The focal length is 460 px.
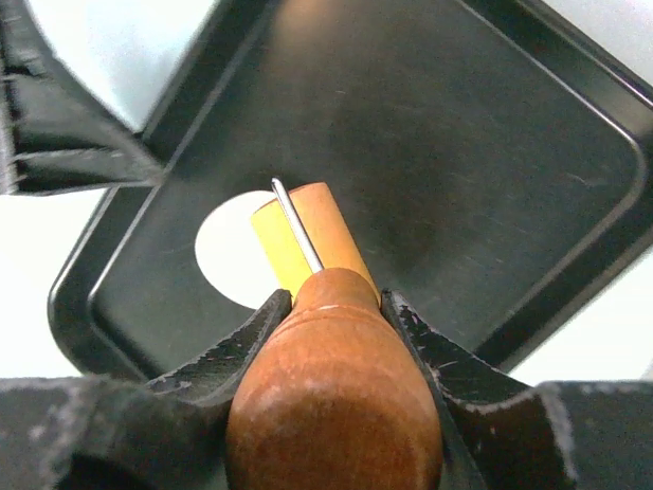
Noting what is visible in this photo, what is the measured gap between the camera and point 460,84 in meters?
0.23

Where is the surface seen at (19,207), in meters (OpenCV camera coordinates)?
(-0.229, -0.028, 0.343)

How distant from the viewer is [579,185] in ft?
0.73

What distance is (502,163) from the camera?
9.11 inches

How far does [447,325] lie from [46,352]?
1.022ft

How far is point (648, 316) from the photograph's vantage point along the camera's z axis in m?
0.22

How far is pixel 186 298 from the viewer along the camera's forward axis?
1.014 ft

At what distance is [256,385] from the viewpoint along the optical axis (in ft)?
0.21

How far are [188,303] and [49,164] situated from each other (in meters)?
0.12

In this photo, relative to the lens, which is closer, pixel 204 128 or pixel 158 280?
pixel 204 128

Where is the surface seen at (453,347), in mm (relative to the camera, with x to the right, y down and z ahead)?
(27, 22, 96)

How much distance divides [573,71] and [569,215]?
0.07 m

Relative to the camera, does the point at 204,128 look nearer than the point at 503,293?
No

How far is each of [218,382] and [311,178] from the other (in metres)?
0.20

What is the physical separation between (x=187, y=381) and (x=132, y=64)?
269 mm

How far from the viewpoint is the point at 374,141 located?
0.25 meters

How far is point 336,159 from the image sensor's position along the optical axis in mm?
259

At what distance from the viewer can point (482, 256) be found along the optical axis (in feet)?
0.80

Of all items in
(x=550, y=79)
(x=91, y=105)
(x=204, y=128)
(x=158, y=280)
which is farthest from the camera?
(x=158, y=280)

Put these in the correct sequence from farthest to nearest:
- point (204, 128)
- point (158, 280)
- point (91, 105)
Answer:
1. point (158, 280)
2. point (204, 128)
3. point (91, 105)

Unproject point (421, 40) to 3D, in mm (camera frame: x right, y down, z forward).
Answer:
(49, -106, 233)

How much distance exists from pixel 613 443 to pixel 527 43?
227 mm

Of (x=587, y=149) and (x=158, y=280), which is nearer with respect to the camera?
(x=587, y=149)
